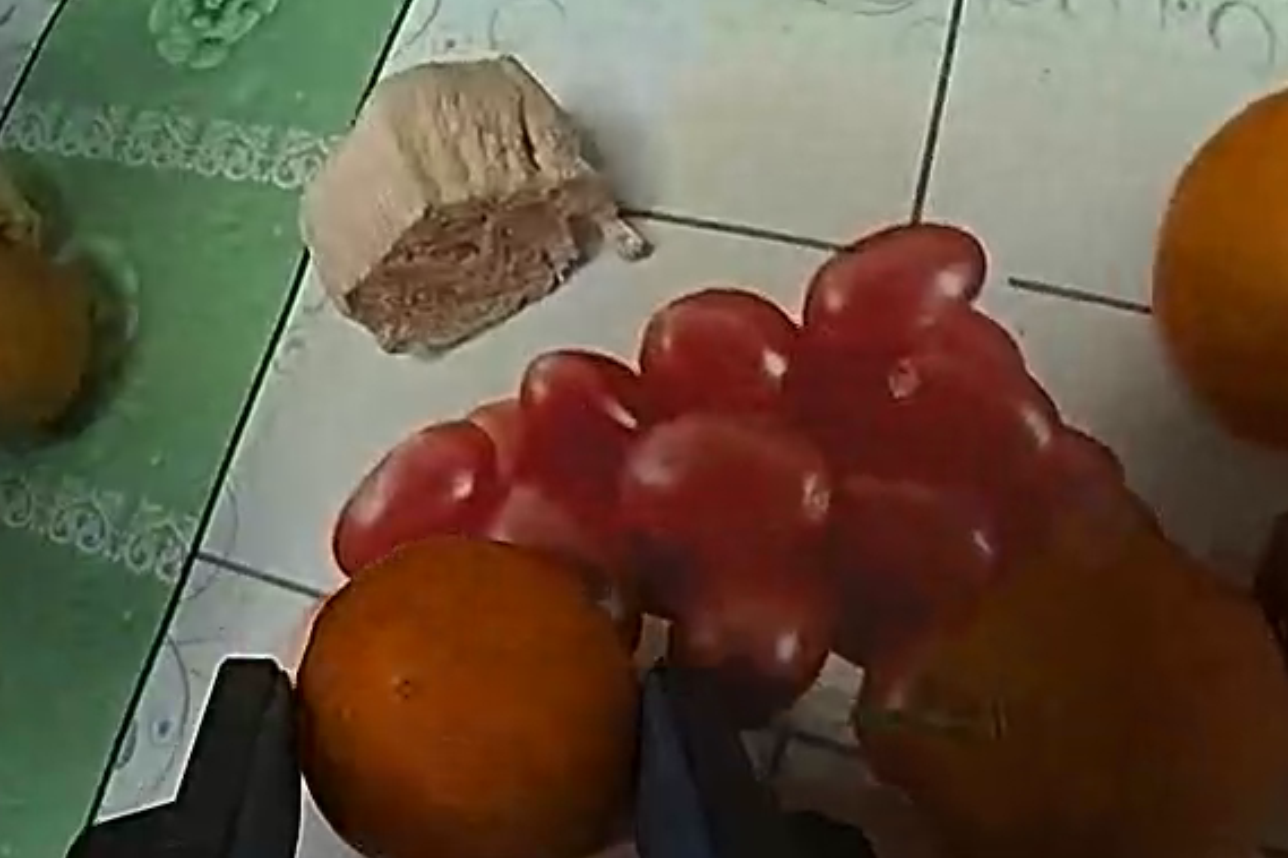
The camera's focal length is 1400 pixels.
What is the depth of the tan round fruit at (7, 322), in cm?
16.7
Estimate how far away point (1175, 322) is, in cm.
11.2
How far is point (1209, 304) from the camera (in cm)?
10.6
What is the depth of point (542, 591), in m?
0.118
